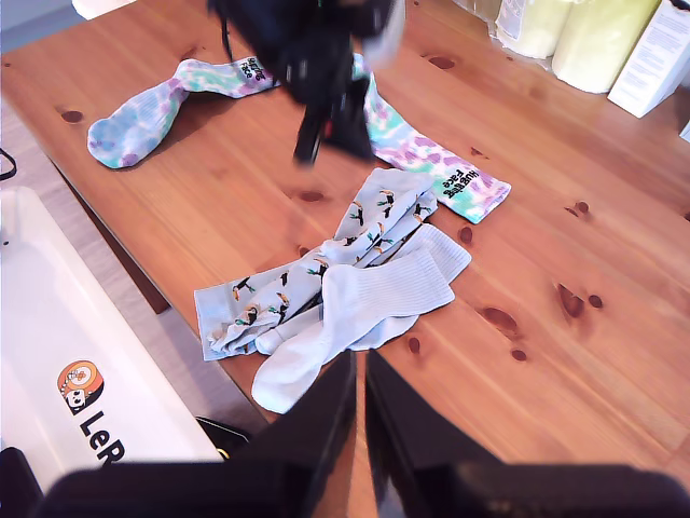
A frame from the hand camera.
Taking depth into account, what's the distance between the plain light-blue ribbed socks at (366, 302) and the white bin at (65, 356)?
About 280 mm

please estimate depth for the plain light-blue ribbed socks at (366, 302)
About 477 mm

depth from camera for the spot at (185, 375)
About 1220 mm

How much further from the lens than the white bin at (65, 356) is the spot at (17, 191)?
About 113 mm

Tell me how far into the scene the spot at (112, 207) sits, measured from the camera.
About 569 mm

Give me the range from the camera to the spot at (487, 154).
About 625 mm

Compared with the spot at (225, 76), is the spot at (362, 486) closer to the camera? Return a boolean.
True

